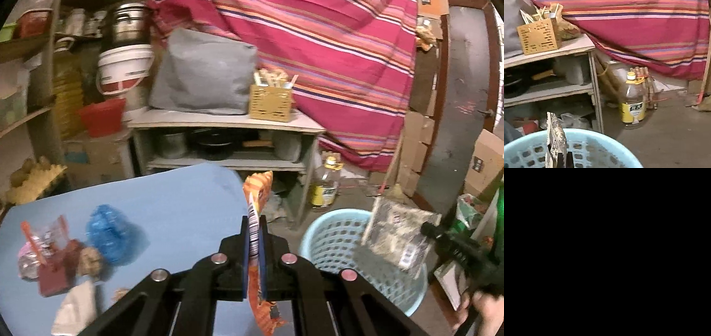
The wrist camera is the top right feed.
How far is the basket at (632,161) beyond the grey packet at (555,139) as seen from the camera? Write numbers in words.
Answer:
nine centimetres
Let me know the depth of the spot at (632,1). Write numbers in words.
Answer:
ninety-six centimetres
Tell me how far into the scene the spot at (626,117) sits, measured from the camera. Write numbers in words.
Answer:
one hundred one centimetres
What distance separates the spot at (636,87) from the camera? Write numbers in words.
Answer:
ninety-nine centimetres
